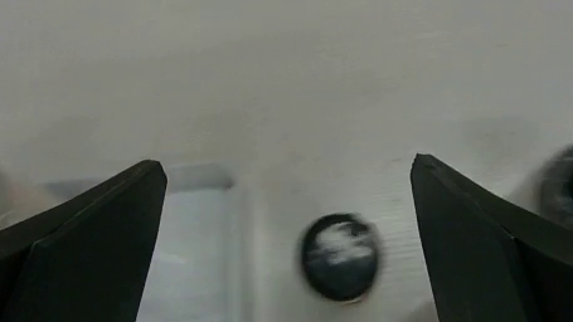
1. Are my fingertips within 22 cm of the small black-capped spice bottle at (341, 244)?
Yep
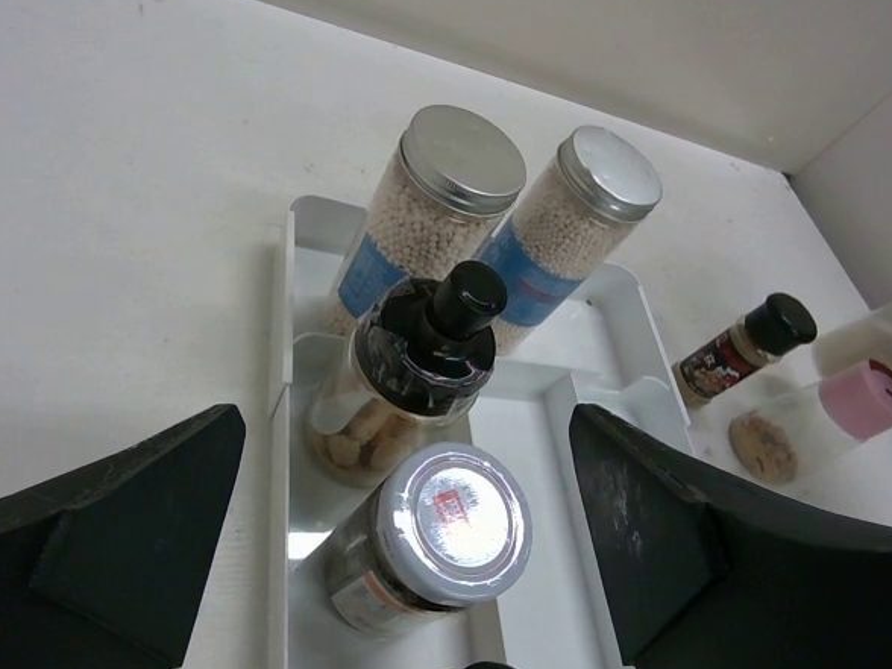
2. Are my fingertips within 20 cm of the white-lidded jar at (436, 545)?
Yep
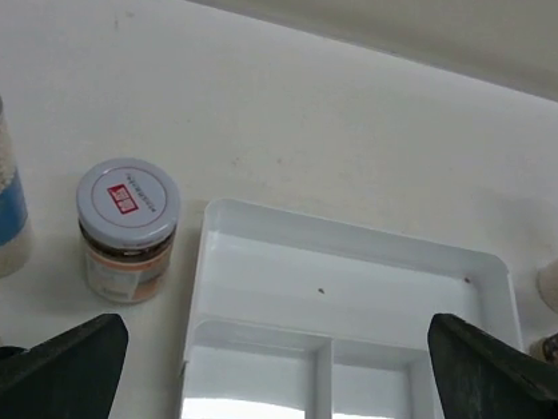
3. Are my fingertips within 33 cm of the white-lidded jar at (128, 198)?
Yep
